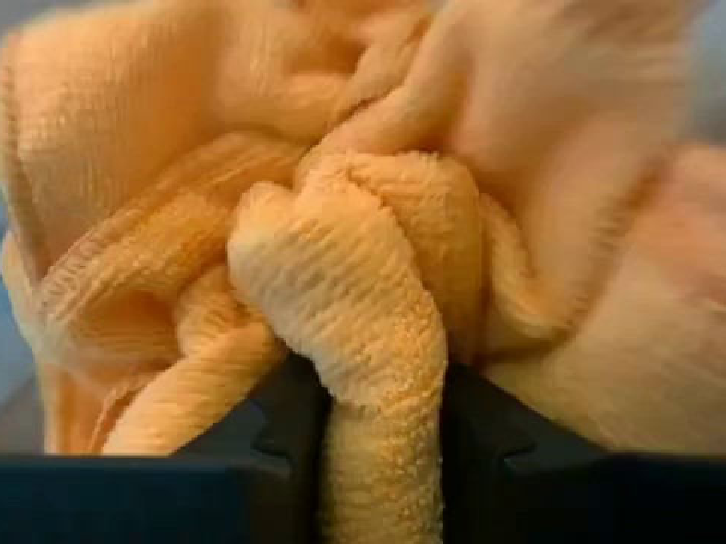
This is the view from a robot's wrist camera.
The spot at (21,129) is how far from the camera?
0.091m
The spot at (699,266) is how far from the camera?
0.082m
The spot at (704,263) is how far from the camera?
0.082m
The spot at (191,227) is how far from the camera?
0.097m
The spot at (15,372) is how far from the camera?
0.154m
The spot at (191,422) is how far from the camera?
0.080m
